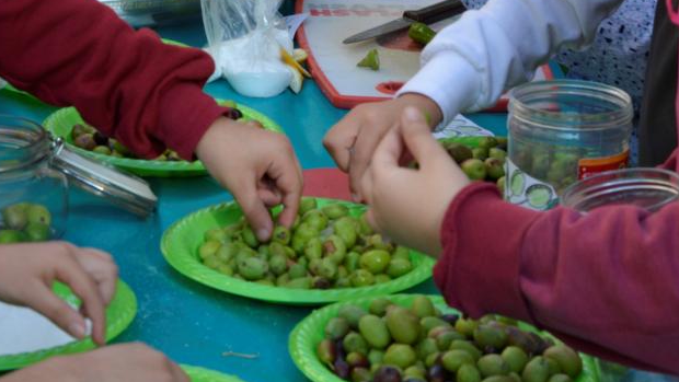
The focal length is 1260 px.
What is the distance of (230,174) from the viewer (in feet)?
4.97

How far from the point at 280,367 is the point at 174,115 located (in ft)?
1.58

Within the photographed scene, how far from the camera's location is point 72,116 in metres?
1.88

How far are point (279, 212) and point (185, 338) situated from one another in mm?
313

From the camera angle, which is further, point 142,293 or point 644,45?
point 644,45

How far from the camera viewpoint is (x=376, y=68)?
213 cm

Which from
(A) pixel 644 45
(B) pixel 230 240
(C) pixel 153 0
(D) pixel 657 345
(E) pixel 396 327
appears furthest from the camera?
(C) pixel 153 0

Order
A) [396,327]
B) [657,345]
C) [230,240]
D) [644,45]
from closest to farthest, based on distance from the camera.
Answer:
1. [657,345]
2. [396,327]
3. [230,240]
4. [644,45]

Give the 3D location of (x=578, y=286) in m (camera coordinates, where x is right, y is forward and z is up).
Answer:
(0.18, 0.98, -0.07)

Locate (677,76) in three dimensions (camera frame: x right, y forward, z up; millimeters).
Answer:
(381, 1447, 130)

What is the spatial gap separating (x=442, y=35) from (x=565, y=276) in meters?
0.68

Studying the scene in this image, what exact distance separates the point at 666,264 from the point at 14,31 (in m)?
0.99

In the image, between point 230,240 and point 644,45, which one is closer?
point 230,240

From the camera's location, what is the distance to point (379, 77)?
6.88 ft

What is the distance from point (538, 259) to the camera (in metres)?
1.00

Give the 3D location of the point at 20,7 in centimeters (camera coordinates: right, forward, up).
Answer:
(-42, 163, 24)

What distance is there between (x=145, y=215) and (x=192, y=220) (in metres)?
0.08

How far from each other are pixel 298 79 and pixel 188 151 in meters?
0.52

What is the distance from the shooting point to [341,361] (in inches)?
46.9

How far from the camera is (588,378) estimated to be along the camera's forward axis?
1.18 m

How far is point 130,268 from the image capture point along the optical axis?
1.42 meters

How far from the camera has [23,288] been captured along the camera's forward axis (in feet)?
3.46

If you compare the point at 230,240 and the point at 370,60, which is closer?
the point at 230,240
